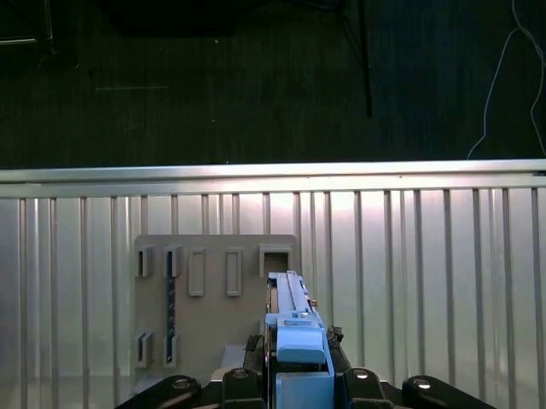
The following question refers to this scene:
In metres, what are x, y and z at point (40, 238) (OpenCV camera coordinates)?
(-0.300, 0.038, 0.434)

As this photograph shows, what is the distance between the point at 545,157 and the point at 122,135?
1.607m

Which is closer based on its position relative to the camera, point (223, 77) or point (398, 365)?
point (398, 365)

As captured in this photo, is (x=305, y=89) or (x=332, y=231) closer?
(x=332, y=231)

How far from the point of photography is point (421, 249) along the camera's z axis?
1.452 feet

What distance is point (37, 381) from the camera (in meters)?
0.430

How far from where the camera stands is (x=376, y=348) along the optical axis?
43.9cm

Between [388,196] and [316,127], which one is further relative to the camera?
[316,127]

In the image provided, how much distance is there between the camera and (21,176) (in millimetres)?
434

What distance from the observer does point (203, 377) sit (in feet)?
1.406

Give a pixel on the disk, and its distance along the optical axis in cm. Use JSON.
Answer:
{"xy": [289, 298], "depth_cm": 19.5}

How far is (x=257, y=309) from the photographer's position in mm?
428

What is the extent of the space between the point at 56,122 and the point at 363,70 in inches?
45.20

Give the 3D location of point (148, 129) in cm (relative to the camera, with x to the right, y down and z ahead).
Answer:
(-46.0, -29.5, 125.2)

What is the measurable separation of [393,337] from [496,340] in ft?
0.449

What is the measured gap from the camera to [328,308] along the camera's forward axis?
0.439 meters

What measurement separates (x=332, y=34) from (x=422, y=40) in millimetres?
352

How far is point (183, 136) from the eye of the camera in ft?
4.110
